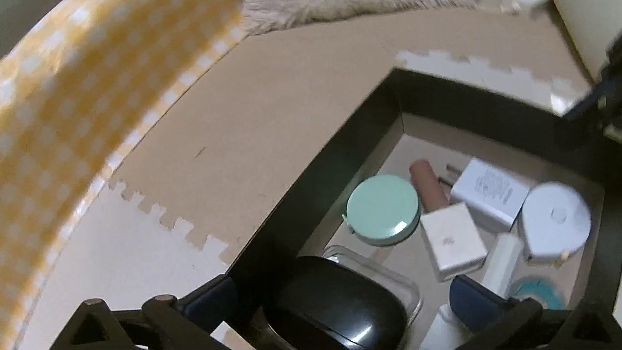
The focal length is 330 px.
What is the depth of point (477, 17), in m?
0.368
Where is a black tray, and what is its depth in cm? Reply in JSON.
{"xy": [615, 232], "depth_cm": 13.5}
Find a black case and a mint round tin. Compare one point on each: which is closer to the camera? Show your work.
Black case: at (336, 314), depth ≈ 15.1 cm
Mint round tin: at (382, 211), depth ≈ 21.6 cm
Compare the depths: 15.1 < 21.6
Answer: black case
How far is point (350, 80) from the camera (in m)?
0.332
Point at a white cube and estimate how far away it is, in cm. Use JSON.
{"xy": [452, 241], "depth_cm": 18.5}
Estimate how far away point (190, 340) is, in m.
0.070
